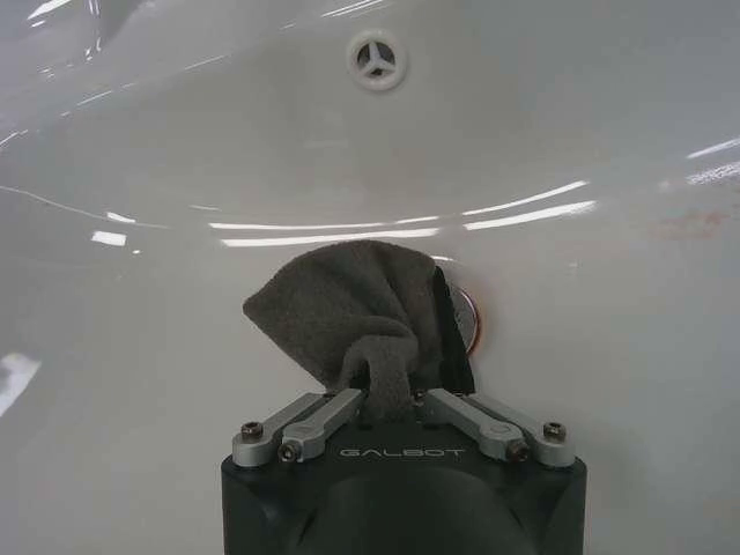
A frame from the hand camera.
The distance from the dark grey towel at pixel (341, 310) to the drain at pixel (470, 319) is seven centimetres.
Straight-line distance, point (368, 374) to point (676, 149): seventeen centimetres.
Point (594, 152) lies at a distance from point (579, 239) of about four centimetres.
